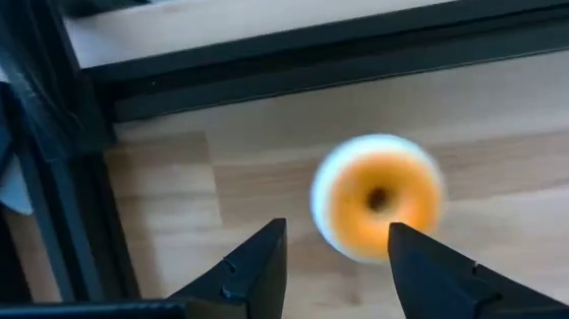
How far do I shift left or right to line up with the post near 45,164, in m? 0.14 meters left
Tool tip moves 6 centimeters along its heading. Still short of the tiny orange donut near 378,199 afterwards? no
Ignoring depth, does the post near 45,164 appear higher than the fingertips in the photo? yes
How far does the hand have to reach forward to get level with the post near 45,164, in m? ~0.05 meters
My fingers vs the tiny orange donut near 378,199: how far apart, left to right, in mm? 19 millimeters right
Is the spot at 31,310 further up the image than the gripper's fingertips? no
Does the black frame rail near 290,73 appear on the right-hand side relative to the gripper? no
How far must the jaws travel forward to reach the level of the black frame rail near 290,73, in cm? ~7 centimeters
